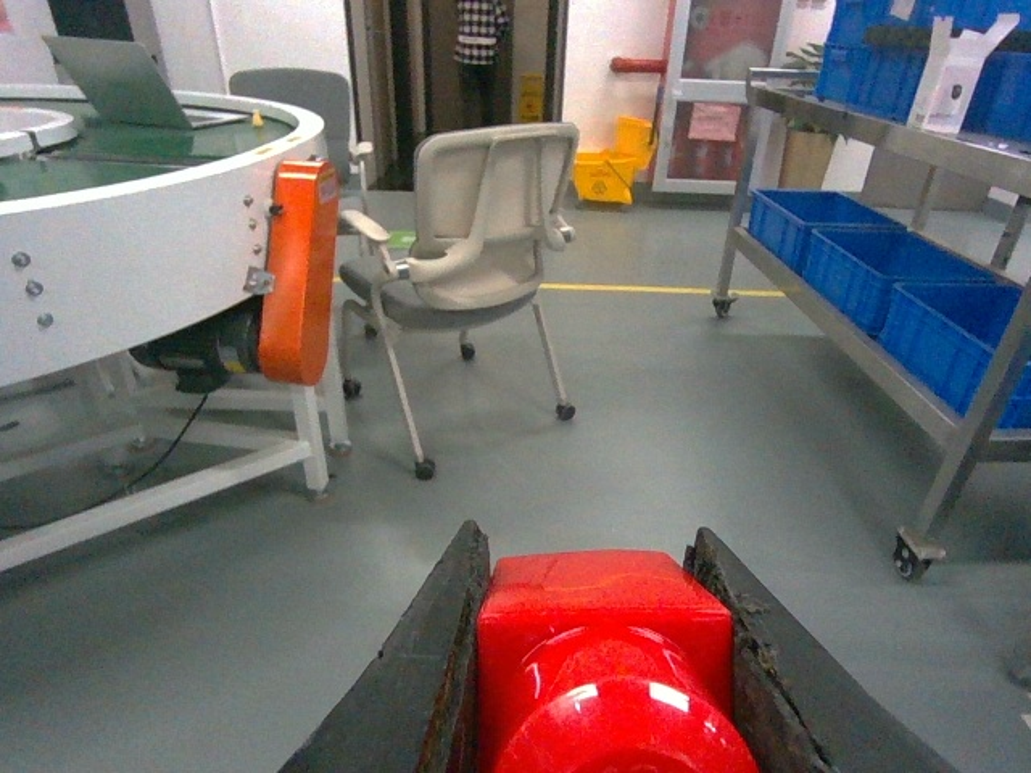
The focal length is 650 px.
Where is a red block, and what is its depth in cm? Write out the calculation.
Location: (600, 643)
Opposite edges: (479, 661), (730, 661)
Size in the image = 730 - 479 = 251 px
Physical size ~ 3.1 cm
Depth = focal length * physical size / size in the image = 650 * 3.1 / 251 = 8.0 cm
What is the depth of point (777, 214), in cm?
219.7
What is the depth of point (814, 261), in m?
1.953
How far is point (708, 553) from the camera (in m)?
0.087
